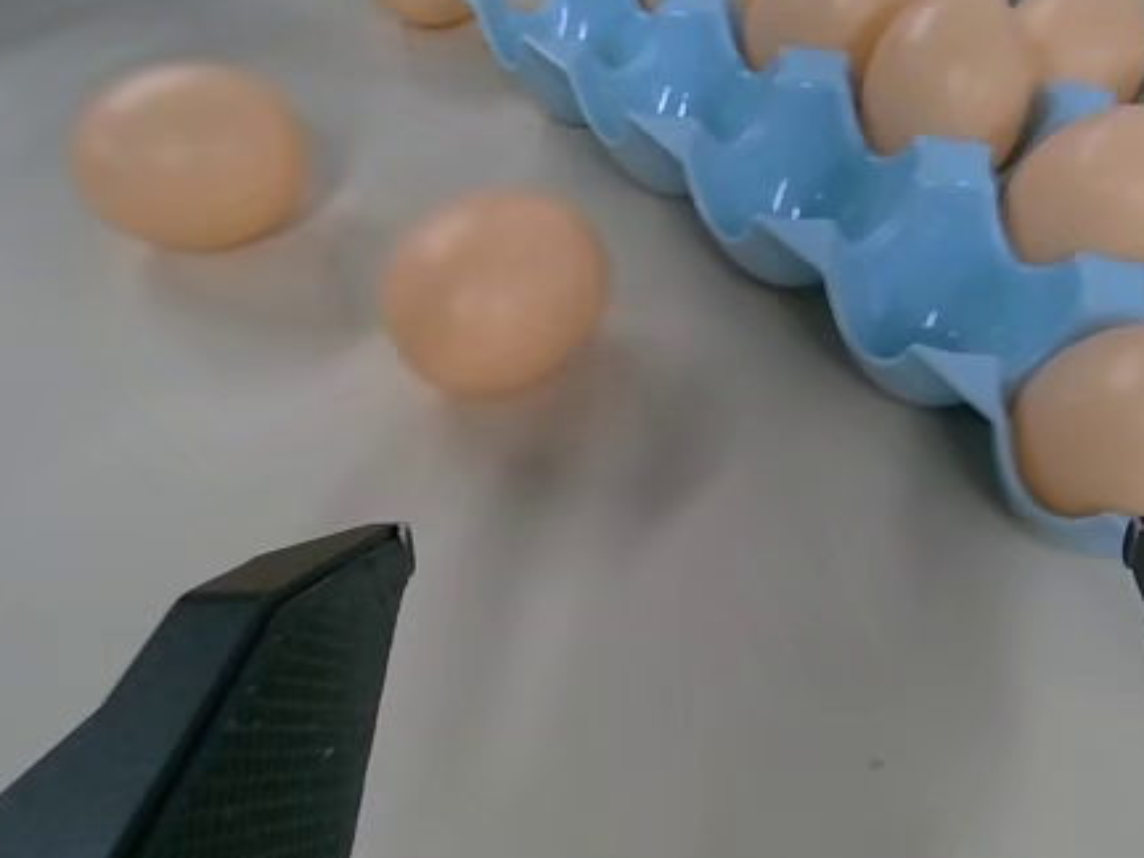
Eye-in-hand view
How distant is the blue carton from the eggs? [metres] 0.090m.
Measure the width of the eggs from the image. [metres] 0.047m.
